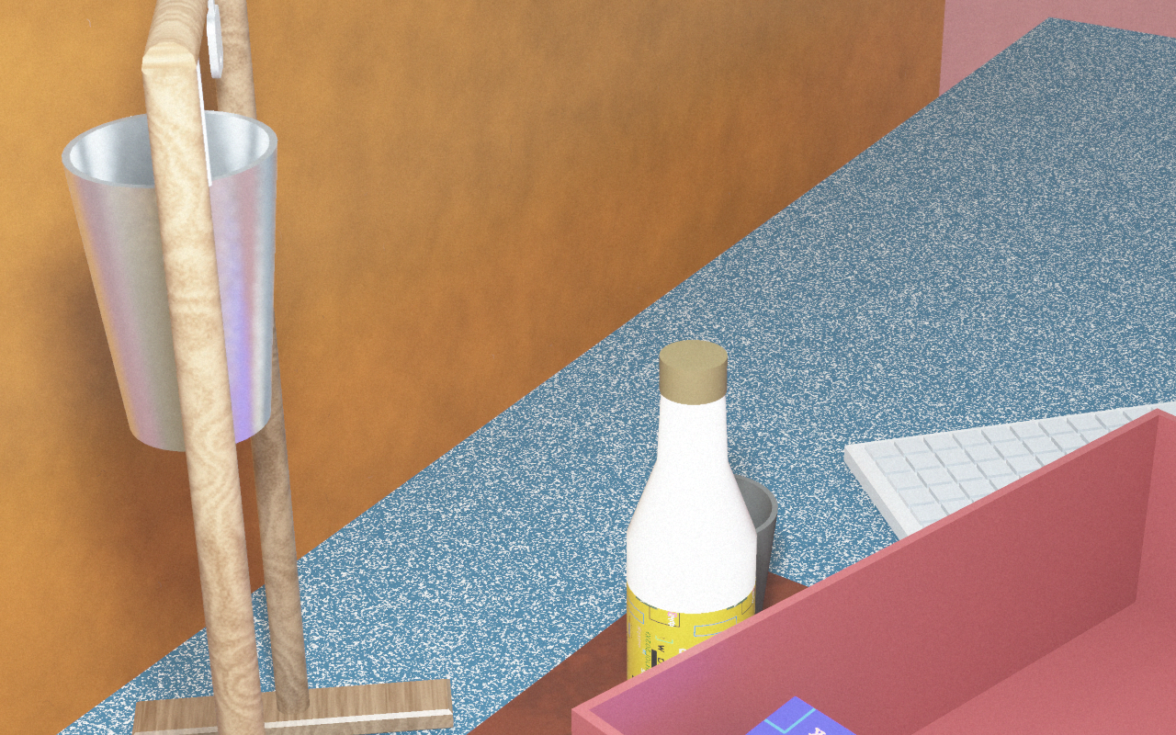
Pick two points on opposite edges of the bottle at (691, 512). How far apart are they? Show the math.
Real span: about 14.2 cm
Opposite edges: (691, 340), (691, 647)
Span in the image = 647 - 340 = 307 px
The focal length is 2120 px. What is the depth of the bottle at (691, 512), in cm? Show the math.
Depth = focal length * real span / span in the image = 2120 * 14.2 / 307 = 98.1 cm
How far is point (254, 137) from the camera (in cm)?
80.4
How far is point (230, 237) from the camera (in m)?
0.768
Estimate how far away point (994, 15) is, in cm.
453.0
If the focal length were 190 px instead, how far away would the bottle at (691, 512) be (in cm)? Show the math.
Depth = focal length * real span / span in the image = 190 * 14.2 / 307 = 8.8 cm
